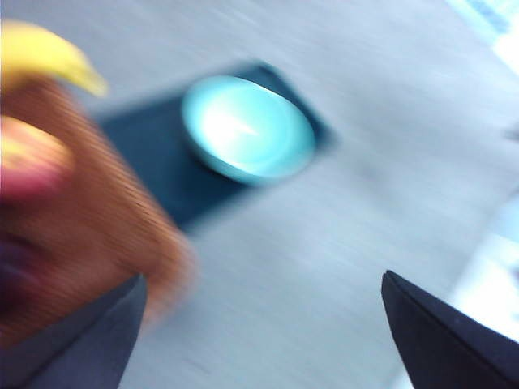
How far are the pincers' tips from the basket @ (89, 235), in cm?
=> 25.6 centimeters.
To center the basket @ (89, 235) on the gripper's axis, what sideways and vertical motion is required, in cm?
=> 15.6 centimeters to the left; 7.7 centimeters down.
